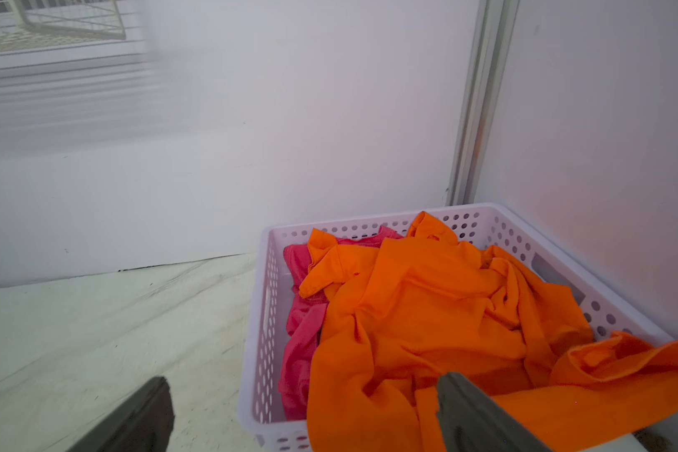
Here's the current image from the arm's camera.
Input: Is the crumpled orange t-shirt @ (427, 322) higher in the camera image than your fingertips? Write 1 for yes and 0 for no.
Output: 1
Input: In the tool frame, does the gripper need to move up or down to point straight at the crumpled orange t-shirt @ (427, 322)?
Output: down
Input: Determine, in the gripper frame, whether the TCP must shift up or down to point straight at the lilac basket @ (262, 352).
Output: down
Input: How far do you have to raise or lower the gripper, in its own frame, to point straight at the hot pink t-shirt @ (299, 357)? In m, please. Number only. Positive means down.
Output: 0.13
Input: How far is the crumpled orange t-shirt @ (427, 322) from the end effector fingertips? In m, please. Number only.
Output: 0.23
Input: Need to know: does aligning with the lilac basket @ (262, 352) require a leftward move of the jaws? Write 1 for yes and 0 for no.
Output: 1
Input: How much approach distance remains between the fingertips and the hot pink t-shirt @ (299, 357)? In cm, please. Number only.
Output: 12
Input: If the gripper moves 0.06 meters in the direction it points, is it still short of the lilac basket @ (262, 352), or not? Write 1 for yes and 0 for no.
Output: 1
